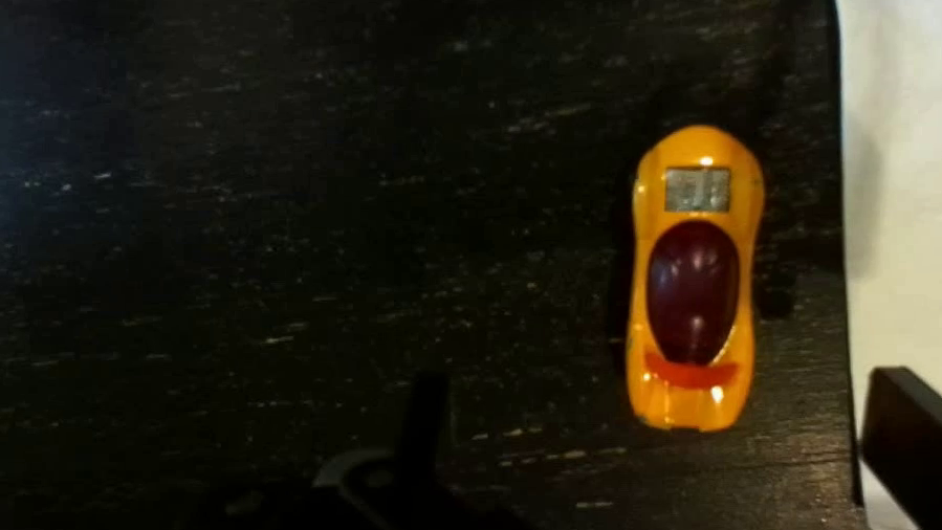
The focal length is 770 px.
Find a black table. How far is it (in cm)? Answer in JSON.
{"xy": [260, 240], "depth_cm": 20.9}
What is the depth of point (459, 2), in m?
0.189
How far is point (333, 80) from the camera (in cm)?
19.7
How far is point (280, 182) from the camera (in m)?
0.205
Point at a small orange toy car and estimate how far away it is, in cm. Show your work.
Position in the image: (695, 397)
Edges: (685, 429), (701, 125)
Size in the image = sqrt((701 - 685)^2 + (429 - 125)^2) = 304 px
Real size ≈ 7.1 cm
Depth = focal length * real size / size in the image = 770 * 7.1 / 304 = 18.0 cm
